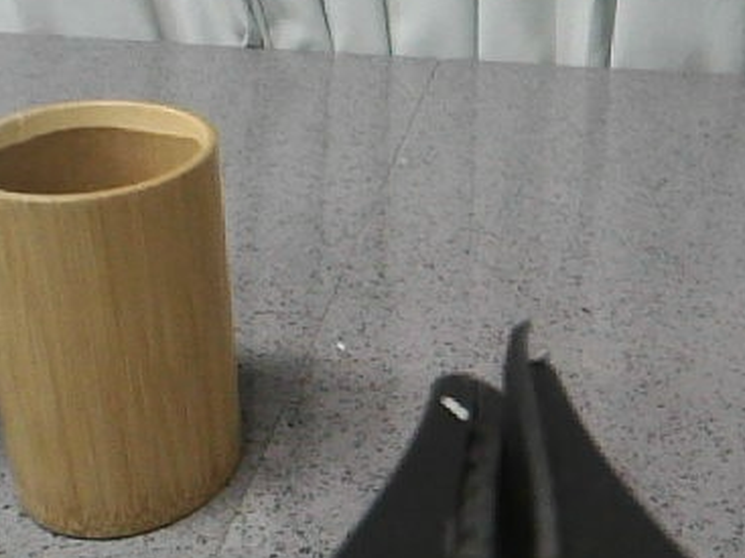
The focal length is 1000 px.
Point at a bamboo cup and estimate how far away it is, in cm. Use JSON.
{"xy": [90, 201], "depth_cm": 29.3}
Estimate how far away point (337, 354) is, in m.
0.444
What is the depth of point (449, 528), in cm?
8.0
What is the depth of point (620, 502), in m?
0.084
